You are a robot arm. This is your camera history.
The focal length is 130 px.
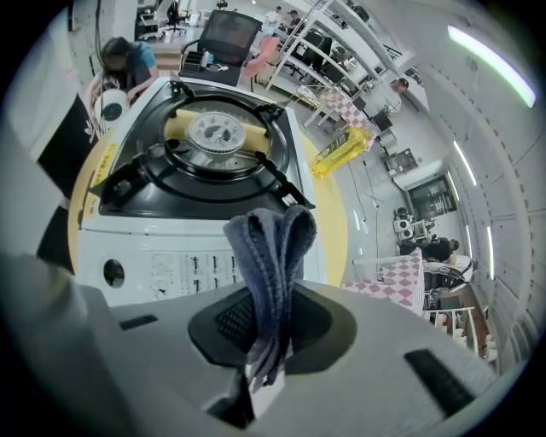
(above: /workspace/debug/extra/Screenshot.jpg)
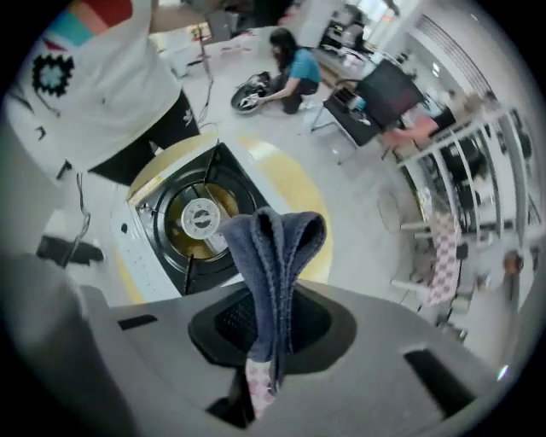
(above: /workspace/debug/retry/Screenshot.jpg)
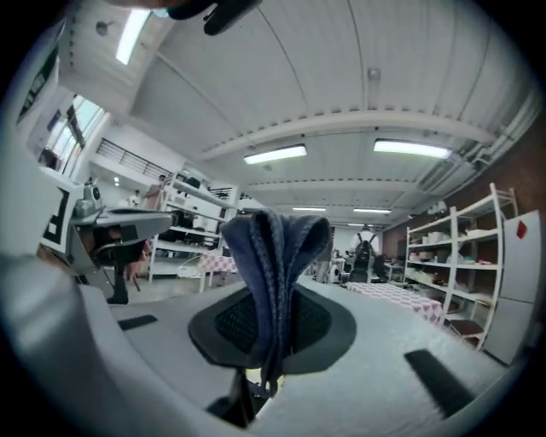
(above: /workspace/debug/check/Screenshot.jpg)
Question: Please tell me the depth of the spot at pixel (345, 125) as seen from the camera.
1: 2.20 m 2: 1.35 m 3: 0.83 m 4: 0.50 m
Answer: 2: 1.35 m

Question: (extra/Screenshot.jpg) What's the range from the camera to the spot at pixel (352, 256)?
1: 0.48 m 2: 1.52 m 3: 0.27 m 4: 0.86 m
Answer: 2: 1.52 m

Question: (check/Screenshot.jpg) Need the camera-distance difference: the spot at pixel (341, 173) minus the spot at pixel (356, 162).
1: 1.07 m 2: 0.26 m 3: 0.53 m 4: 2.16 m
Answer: 3: 0.53 m

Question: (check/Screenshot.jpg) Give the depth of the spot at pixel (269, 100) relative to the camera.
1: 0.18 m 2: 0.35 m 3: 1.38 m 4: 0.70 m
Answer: 3: 1.38 m

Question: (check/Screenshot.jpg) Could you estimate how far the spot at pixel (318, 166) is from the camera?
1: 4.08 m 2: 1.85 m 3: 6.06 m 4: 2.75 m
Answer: 4: 2.75 m

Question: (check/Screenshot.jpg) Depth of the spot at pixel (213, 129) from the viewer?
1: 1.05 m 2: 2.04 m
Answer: 2: 2.04 m

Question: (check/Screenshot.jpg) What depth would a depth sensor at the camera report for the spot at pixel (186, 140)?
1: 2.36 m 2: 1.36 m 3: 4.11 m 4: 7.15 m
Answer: 1: 2.36 m

